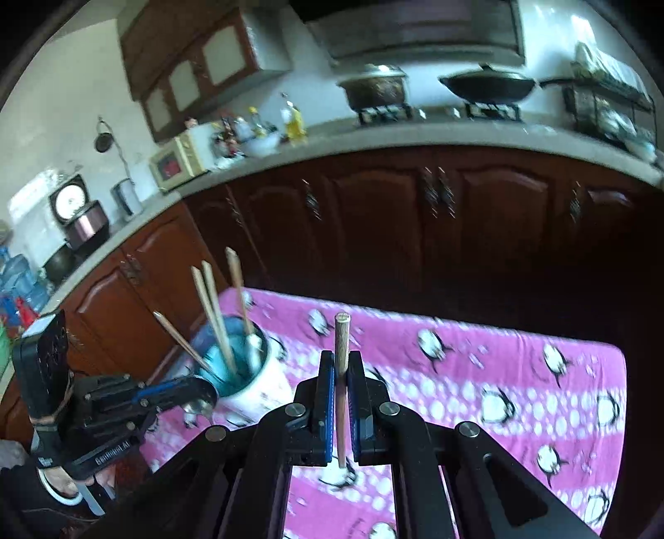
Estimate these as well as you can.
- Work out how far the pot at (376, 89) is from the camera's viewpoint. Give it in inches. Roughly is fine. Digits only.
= 24
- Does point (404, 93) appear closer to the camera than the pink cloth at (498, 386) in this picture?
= no
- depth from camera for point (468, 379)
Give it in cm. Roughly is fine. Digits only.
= 31
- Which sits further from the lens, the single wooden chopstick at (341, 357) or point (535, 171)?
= point (535, 171)
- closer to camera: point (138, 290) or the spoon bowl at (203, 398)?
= spoon bowl at (203, 398)
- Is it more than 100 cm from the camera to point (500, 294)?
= no
